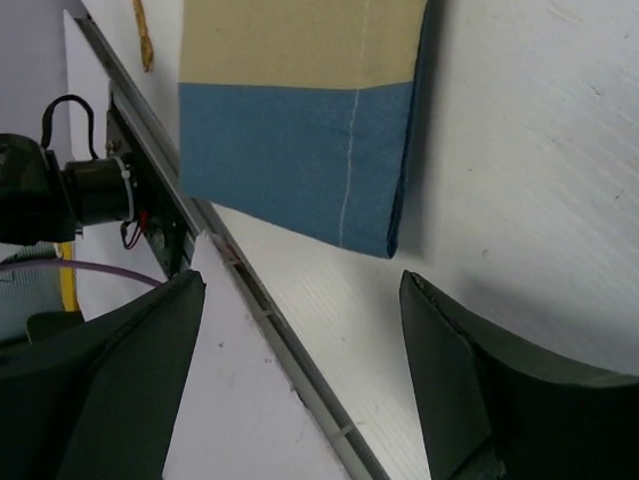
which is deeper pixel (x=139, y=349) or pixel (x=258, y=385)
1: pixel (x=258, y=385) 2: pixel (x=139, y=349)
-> 1: pixel (x=258, y=385)
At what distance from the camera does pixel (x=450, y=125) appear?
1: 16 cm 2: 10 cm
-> 1: 16 cm
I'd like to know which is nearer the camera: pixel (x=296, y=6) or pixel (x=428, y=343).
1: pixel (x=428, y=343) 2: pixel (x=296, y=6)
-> 1: pixel (x=428, y=343)
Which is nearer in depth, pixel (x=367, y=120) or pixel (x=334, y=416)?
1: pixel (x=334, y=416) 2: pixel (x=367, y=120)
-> 2: pixel (x=367, y=120)
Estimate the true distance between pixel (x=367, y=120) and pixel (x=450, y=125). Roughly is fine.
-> 3 cm
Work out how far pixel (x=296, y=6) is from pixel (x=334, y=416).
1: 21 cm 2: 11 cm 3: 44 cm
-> 1: 21 cm
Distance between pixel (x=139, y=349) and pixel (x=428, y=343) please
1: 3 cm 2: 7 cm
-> 2: 7 cm
